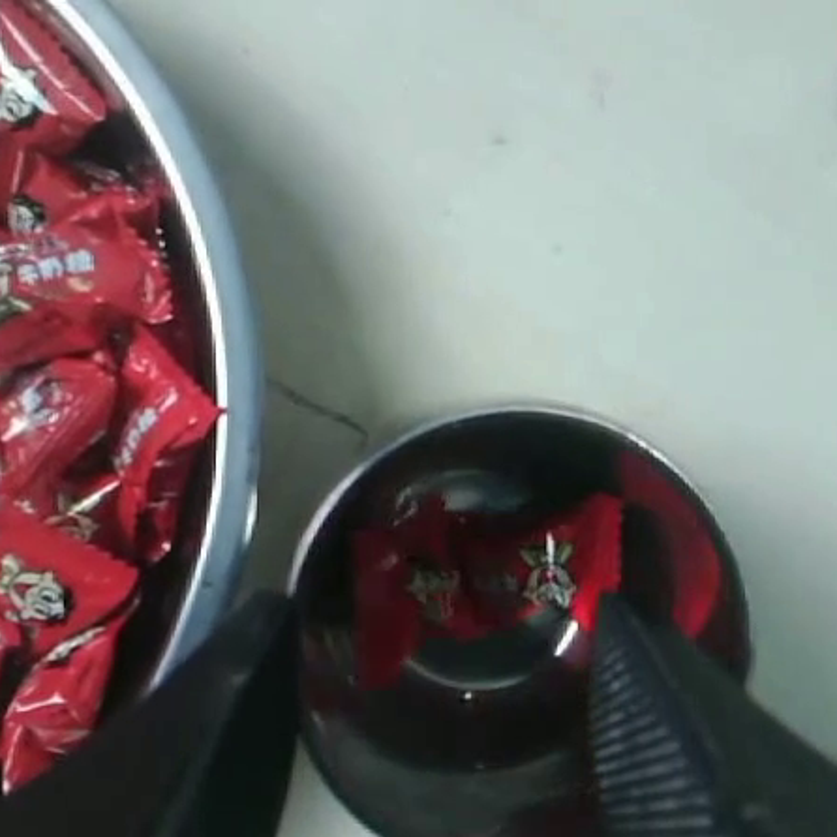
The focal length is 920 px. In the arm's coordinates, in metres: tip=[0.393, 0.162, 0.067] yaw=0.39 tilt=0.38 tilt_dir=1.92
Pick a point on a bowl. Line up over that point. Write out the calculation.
Bowl: pixel (490, 815)
Where the gripper would land: (439, 579)
Gap right in the picture ≈ 0.007 m
Gap up in the picture ≈ -0.030 m
Picture right, in the arm's axes = (cos(yaw), sin(yaw)) = (cos(0.39), sin(0.39)) = (0.925, 0.380)
Picture up, in the arm's axes = (-sin(yaw), cos(yaw)) = (-0.380, 0.925)
Move = gap right * picture right + gap up * picture up = 0.007 * (0.925, 0.380) + (-0.030) * (-0.380, 0.925) = (0.018, -0.025) m
Target = tip + move = (0.393, 0.162) + (0.018, -0.025) = (0.411, 0.137) m
Length of the move = sqrt(0.018^2 + (-0.025)^2) = 0.031 m
Lined up already (within 0.02 m)? 0.031 >= 0.02, so no
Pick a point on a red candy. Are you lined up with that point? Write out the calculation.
Red candy: pixel (49, 582)
Where the gripper would land: (439, 579)
Gap right in the picture ≈ -0.075 m
Gap up in the picture ≈ -0.001 m
Picture right, in the arm's axes = (cos(yaw), sin(yaw)) = (cos(0.39), sin(0.39)) = (0.925, 0.380)
Picture up, in the arm's axes = (-sin(yaw), cos(yaw)) = (-0.380, 0.925)
Move = gap right * picture right + gap up * picture up = -0.075 * (0.925, 0.380) + (-0.001) * (-0.380, 0.925) = (-0.069, -0.029) m
Target = tip + move = (0.393, 0.162) + (-0.069, -0.029) = (0.324, 0.133) m
Length of the move = sqrt((-0.069)^2 + (-0.029)^2) = 0.075 m
Lined up (within 0.02 m)? 0.075 >= 0.02, so no
